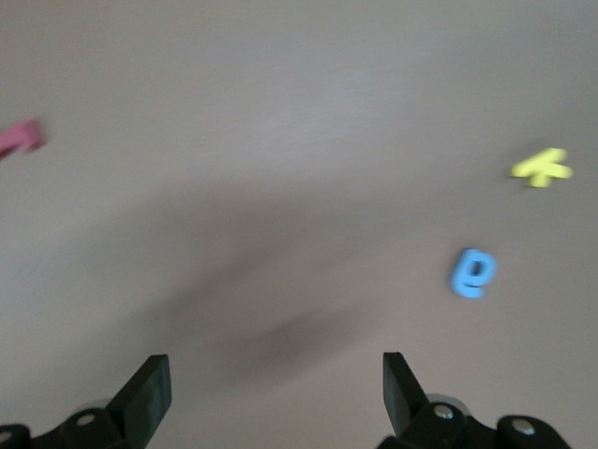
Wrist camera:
How far forward is the blue letter seen at x=474, y=271, measured from the fingertips along where the gripper points? (Unit: cm) Answer in a sentence.
I'd say 9.1 cm.
Would lining up on the blue letter seen at x=474, y=271 mean heading right? Write 1 for yes and 0 for no.
1
Which side would I find the yellow letter seen at x=542, y=167 on relative to my fingers, left or right? Tell me briefly.
Should be right.
how much further forward from fingertips to the yellow letter seen at x=542, y=167
(Unit: cm) Tell me briefly.
Approx. 9.3 cm.
